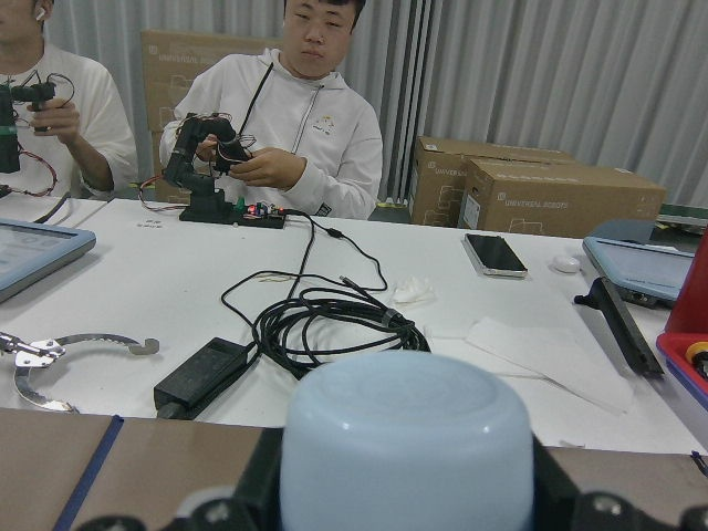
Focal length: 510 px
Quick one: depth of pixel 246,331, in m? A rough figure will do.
0.68m
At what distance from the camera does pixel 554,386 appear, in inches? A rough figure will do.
25in
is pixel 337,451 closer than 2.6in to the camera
no
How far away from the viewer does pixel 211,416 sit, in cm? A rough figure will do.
53cm
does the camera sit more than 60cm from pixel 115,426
no
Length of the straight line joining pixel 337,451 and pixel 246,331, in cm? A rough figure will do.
59cm
